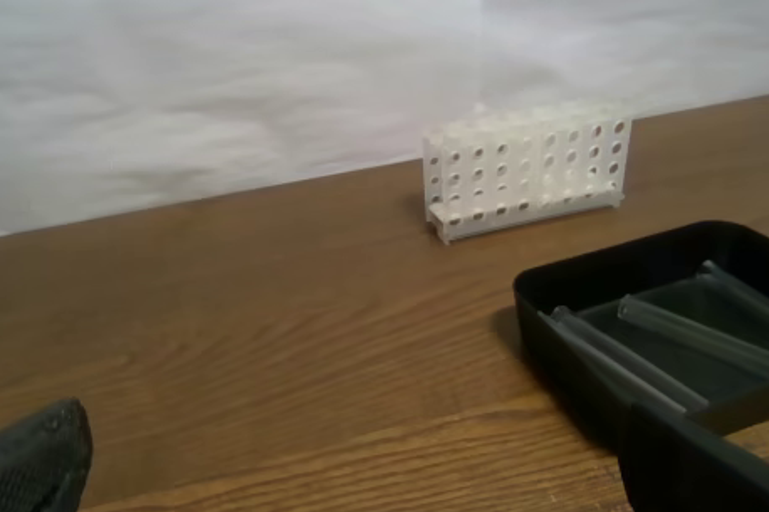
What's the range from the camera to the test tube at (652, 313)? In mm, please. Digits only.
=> 371
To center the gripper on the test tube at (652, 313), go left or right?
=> right
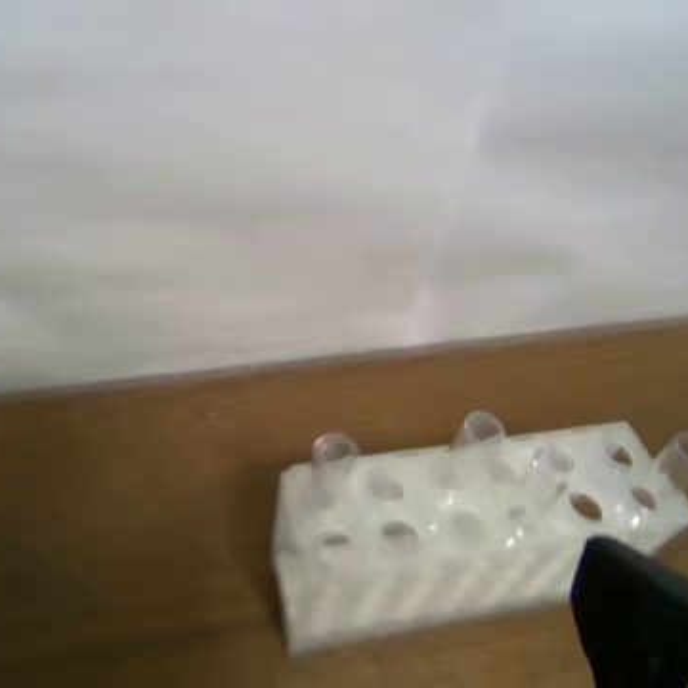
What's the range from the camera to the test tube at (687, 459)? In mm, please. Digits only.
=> 414
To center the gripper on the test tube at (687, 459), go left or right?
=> right
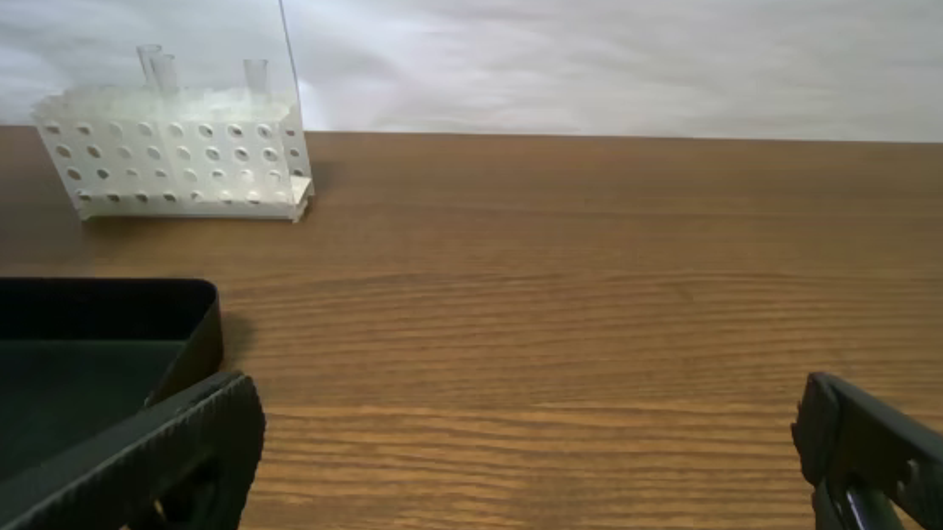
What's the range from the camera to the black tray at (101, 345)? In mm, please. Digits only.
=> 332
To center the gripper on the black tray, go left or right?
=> left
